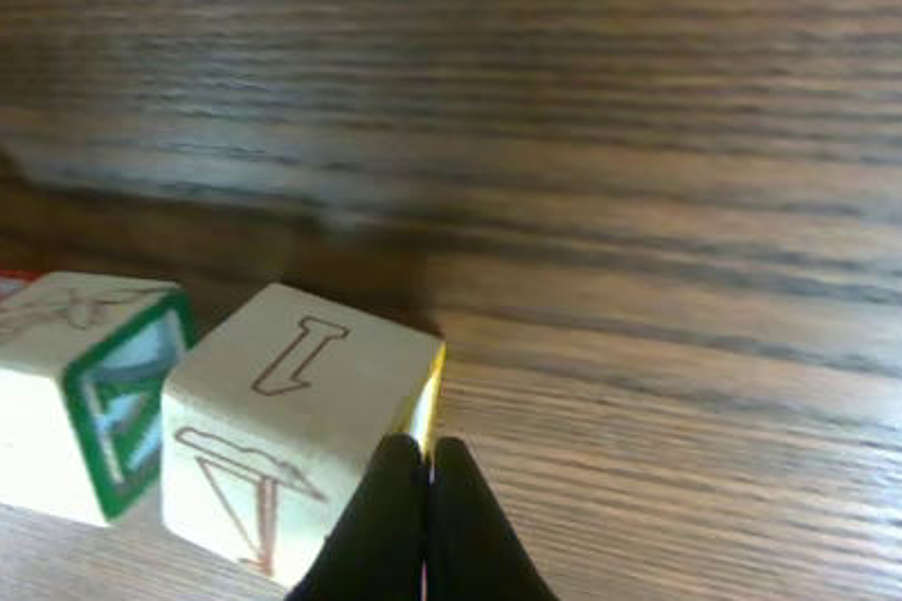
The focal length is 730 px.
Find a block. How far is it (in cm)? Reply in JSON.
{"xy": [309, 377], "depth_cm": 10.1}
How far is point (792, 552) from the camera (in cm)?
10.6
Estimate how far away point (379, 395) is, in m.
0.100
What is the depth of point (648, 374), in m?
0.105
